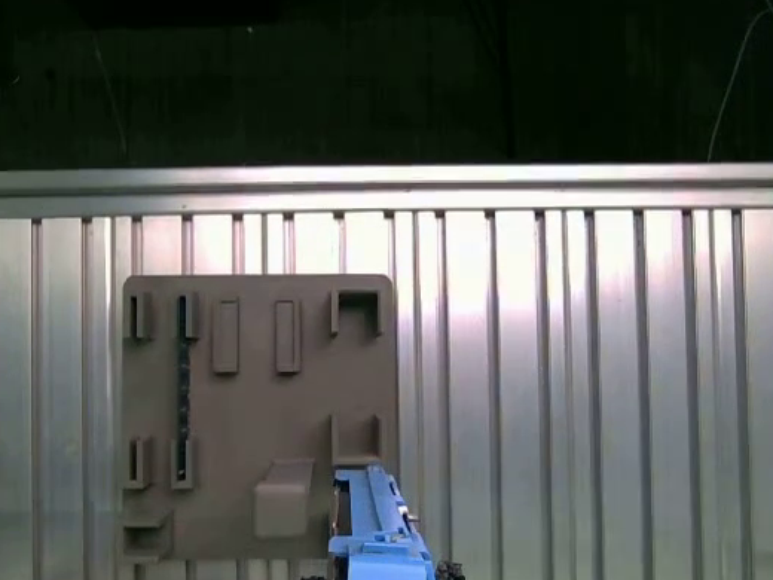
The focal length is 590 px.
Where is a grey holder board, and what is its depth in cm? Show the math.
Location: (259, 378)
Endpoints: (255, 276), (259, 556)
Size in pixels = √((259 - 255)² + (556 - 276)²) = 280 px
Actual size ≈ 21.3 cm
Depth = focal length · actual size / size in pixels = 590 · 21.3 / 280 = 44.9 cm
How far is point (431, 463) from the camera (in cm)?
45.7
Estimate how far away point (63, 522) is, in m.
0.451
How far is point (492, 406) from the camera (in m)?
0.459
